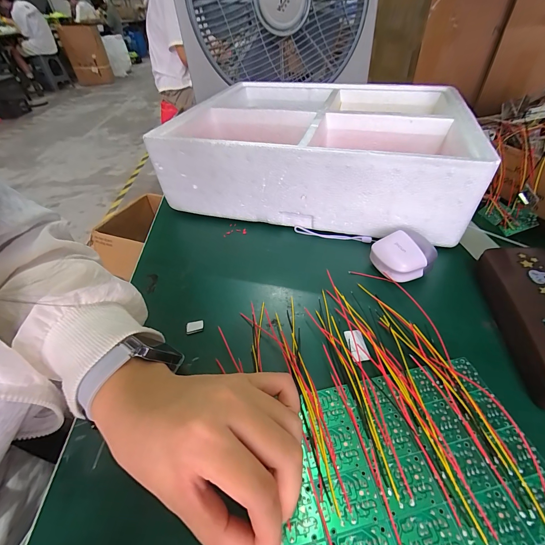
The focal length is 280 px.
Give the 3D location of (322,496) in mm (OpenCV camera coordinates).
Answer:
(29, 130, 159)

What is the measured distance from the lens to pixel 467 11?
20.22 inches

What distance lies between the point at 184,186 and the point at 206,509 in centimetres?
34.0

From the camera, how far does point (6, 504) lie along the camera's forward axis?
0.749 ft

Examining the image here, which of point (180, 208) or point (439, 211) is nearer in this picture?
point (439, 211)

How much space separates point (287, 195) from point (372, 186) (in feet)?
0.322

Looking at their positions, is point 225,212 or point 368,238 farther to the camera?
point 225,212

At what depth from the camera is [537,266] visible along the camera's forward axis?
0.790 ft

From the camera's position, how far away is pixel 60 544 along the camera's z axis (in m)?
0.166

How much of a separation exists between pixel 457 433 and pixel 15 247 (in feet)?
1.173

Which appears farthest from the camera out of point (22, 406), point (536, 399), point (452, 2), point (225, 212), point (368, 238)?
point (452, 2)

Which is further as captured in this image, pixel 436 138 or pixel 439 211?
pixel 436 138

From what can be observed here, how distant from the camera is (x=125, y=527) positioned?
0.551 ft

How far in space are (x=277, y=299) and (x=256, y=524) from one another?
18.2 cm

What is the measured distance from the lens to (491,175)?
9.81 inches

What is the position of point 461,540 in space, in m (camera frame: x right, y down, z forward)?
(0.099, 0.140, 0.139)

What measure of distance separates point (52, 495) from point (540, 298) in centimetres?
38.5

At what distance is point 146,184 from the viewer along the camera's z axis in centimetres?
225.3

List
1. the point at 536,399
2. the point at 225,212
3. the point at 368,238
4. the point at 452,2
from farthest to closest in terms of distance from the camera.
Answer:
1. the point at 452,2
2. the point at 225,212
3. the point at 368,238
4. the point at 536,399

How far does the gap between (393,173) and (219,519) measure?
300mm

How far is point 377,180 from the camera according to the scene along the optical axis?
0.930 ft

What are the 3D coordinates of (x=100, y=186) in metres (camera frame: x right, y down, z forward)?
(-1.219, -0.618, 2.046)

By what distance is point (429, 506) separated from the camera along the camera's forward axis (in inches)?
5.90
